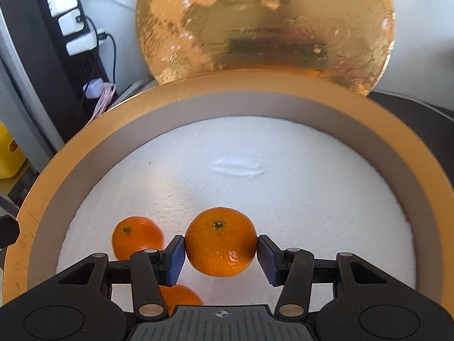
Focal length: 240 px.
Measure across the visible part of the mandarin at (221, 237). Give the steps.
Actual size ≈ 3.9 cm
Edge pixels: (221, 207), (221, 276)
Size in pixels = 276 − 207 = 69 px
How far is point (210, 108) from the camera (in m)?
0.29
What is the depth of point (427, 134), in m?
0.25
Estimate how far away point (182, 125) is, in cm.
30.0
